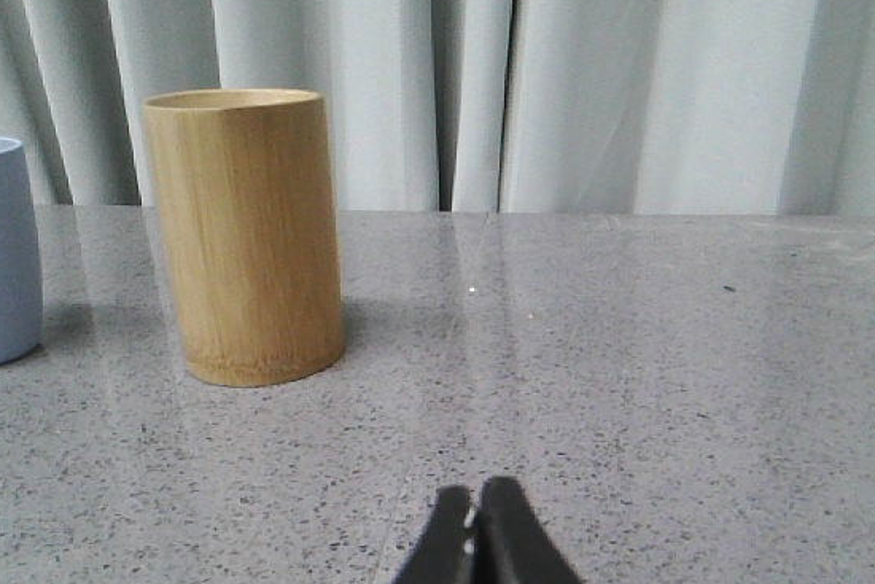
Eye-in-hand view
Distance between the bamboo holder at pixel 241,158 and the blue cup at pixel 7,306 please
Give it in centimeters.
around 15.6 cm
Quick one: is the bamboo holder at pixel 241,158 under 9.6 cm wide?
yes
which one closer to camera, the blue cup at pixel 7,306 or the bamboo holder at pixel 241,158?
the bamboo holder
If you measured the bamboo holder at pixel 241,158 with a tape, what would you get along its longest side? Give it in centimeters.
around 14.7 cm
